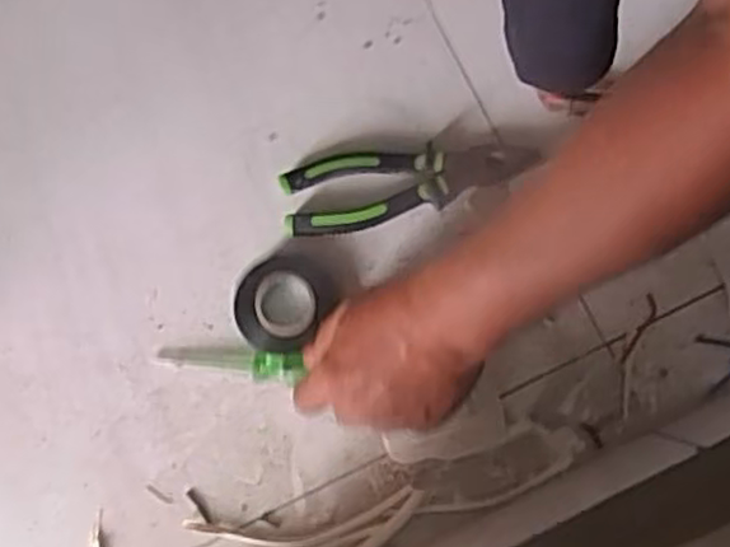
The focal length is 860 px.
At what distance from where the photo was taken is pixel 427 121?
602 millimetres

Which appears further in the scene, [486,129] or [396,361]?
[486,129]

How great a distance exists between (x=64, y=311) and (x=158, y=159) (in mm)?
121

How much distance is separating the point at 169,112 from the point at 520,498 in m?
0.36

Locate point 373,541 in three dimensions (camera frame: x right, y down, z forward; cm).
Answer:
(0.6, 16.9, 57.0)

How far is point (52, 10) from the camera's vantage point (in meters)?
0.63

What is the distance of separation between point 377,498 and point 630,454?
168mm

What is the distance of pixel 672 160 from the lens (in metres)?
0.34

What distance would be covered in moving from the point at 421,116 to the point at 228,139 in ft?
0.45

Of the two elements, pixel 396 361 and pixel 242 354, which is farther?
pixel 242 354

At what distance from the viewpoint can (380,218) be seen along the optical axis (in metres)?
0.59

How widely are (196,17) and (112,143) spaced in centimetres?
11.2

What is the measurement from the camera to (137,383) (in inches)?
23.17

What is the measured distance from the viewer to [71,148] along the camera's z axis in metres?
0.61

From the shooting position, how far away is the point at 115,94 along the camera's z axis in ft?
2.04

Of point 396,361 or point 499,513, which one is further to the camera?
point 499,513

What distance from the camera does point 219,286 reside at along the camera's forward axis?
0.59m

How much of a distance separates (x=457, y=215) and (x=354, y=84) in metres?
0.12

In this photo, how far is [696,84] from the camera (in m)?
0.32

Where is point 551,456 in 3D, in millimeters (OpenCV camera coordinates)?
(123, 118, 576)

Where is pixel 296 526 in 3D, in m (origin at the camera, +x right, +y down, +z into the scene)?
(-0.043, 0.161, 0.577)
